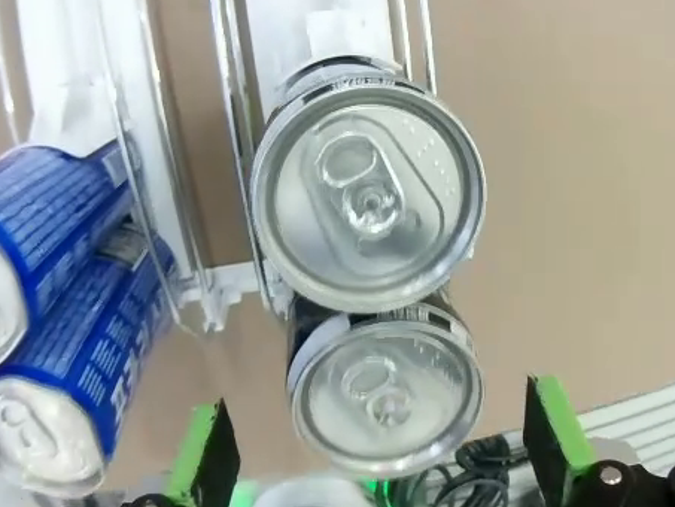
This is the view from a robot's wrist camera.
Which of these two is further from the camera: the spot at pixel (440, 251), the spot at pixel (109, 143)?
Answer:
the spot at pixel (109, 143)
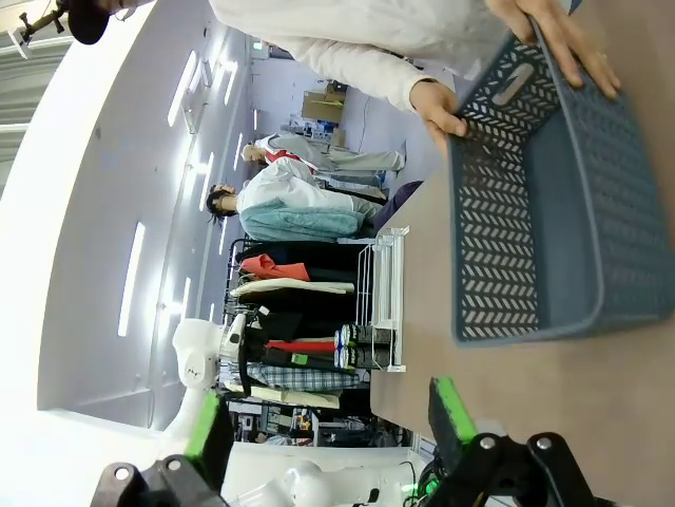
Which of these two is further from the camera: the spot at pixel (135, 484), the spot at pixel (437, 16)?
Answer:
the spot at pixel (437, 16)
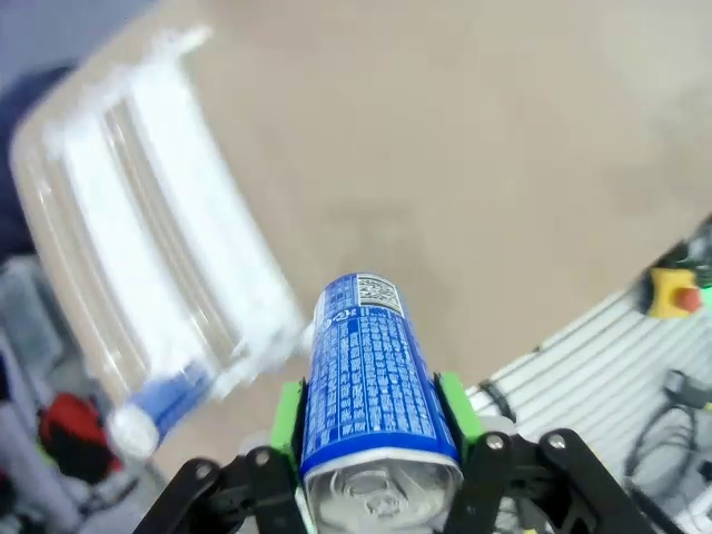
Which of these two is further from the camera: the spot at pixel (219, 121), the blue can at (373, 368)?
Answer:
the spot at pixel (219, 121)
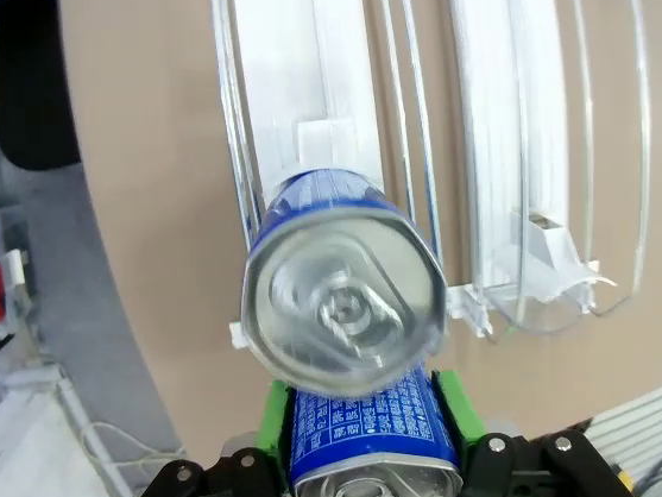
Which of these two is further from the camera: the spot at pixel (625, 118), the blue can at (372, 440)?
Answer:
the spot at pixel (625, 118)
